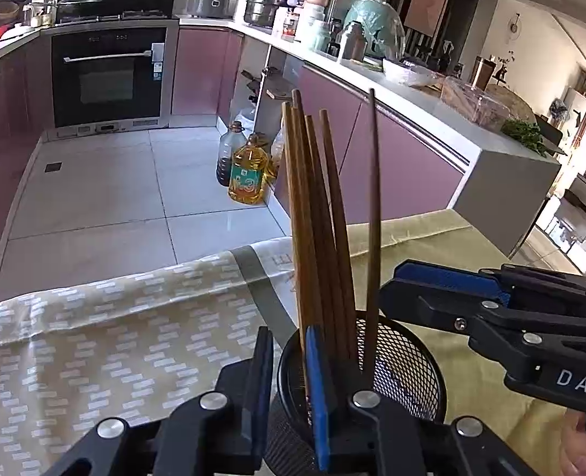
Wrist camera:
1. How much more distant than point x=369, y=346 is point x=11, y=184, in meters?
1.022
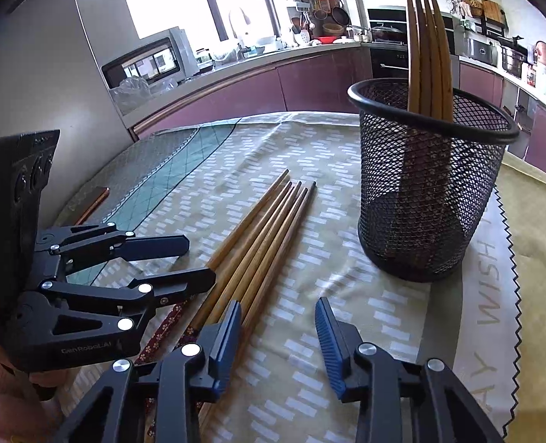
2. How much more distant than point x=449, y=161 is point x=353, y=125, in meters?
0.194
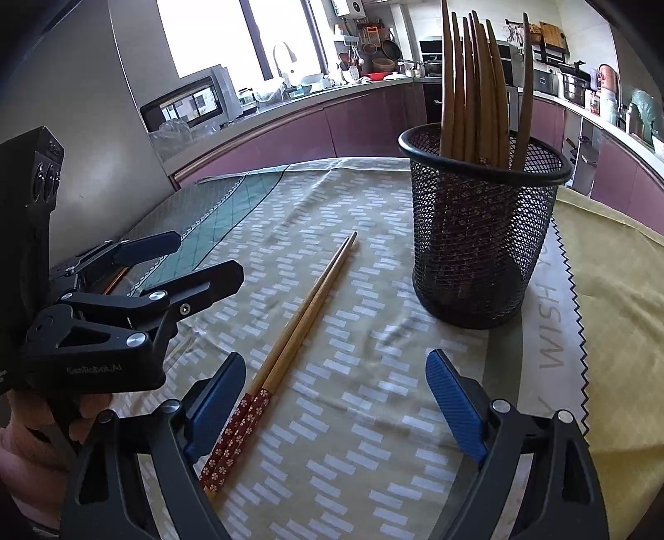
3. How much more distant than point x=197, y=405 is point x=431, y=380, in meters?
0.033
